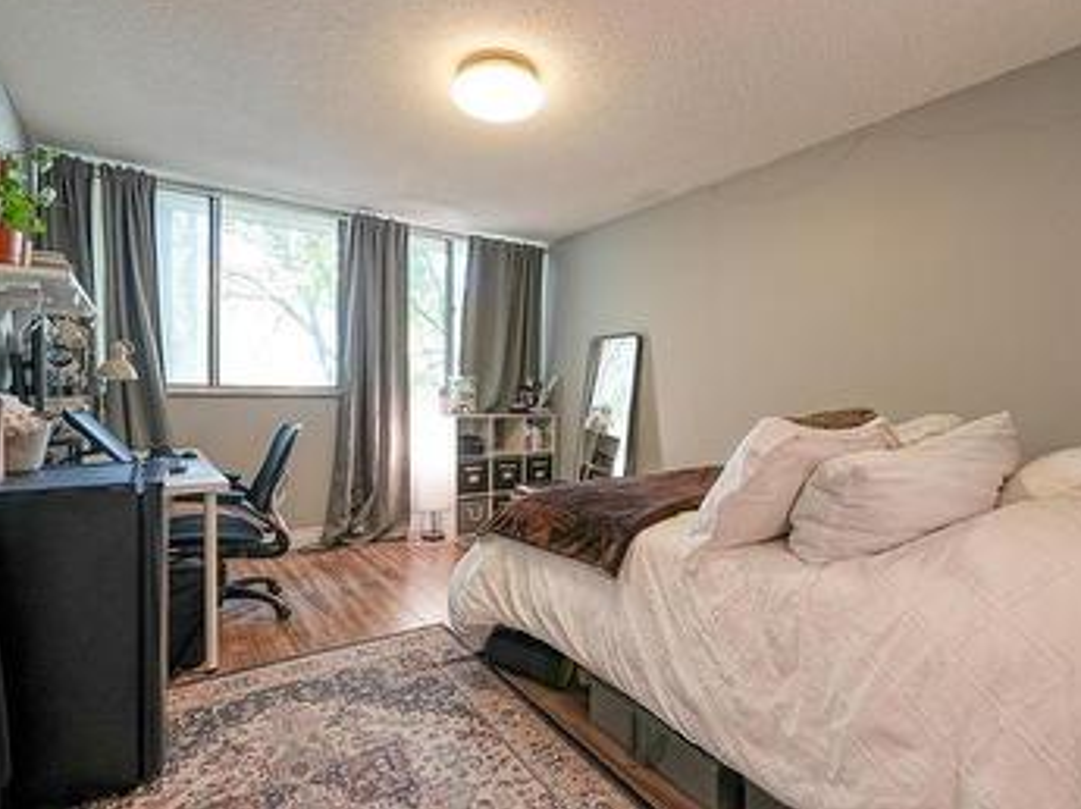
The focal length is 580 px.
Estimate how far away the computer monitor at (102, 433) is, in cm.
236.9
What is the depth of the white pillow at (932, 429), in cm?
198.8
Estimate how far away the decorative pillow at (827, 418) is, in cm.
198.6
